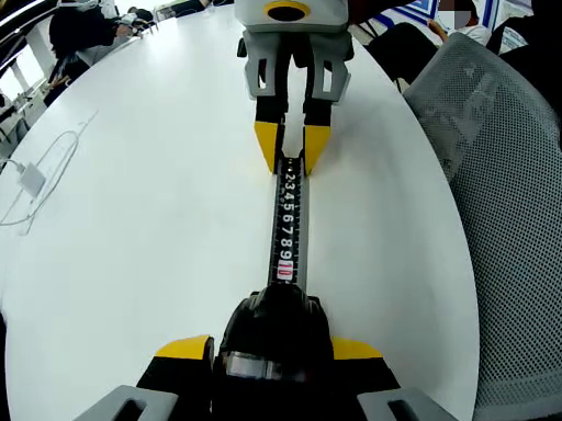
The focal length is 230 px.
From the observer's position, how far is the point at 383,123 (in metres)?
0.27

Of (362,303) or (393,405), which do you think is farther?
(362,303)

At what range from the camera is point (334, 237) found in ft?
0.61

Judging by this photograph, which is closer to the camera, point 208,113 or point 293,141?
point 293,141

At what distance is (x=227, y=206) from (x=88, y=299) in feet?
0.57

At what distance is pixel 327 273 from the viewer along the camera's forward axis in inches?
6.69

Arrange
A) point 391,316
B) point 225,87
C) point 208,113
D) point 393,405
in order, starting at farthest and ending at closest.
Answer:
1. point 225,87
2. point 208,113
3. point 391,316
4. point 393,405

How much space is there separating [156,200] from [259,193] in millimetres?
108

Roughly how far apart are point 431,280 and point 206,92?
1.260 feet

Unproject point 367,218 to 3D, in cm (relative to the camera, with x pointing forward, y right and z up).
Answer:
(19.3, 7.5, -0.6)

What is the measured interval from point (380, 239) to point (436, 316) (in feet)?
0.28

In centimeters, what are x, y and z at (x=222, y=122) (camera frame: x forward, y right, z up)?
(27.5, -7.3, 11.3)

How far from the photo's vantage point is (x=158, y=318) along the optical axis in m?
0.15

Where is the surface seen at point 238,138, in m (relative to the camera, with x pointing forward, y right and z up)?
(0.254, -0.048, 0.083)

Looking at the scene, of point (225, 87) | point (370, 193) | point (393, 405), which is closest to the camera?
point (393, 405)

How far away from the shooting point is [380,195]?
0.21m

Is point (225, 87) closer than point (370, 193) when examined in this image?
No

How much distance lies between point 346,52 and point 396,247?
0.552ft

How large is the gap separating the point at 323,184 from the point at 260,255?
8.8 cm

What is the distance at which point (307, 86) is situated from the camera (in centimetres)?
17.7

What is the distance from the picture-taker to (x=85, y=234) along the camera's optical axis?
197 mm

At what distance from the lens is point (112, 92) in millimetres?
412

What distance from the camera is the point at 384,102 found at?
0.29m
